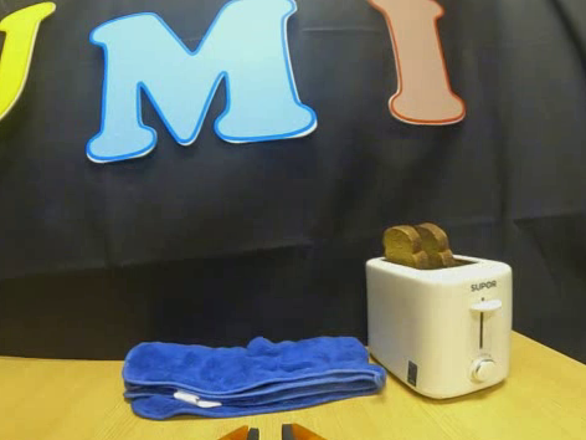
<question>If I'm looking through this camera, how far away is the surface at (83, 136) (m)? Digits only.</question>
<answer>0.603</answer>
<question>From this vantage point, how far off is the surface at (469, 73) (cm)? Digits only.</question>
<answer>70.0</answer>
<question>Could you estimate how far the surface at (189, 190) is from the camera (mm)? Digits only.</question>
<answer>615</answer>
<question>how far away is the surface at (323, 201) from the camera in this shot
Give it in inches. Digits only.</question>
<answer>25.1</answer>
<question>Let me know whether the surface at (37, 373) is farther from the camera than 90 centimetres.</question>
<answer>nope</answer>
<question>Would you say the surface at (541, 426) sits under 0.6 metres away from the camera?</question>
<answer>yep</answer>
